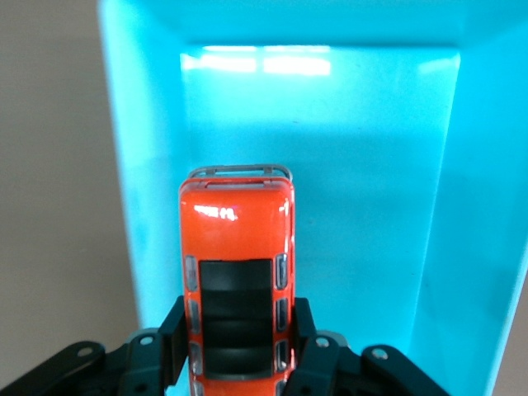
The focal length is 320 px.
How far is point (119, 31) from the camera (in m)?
0.165
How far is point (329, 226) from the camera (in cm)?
29.1
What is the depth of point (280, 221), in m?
0.124
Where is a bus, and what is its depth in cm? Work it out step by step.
Pixel: (237, 247)
Edge pixels: (183, 281), (294, 280)
Apparent size = √((294 − 183)² + (281 − 280)²) = 111 px
Real size ≈ 4.5 cm
Distance = focal length × real size ÷ apparent size = 320 × 4.5 ÷ 111 = 13.0 cm
